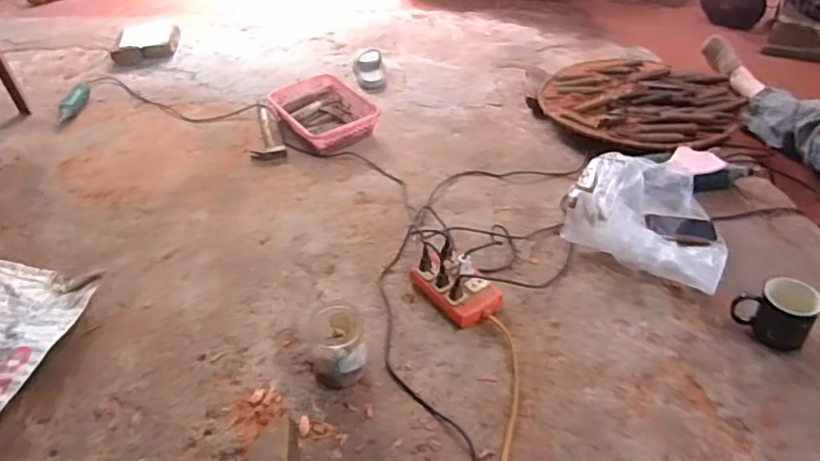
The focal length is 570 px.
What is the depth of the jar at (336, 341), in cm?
100.7
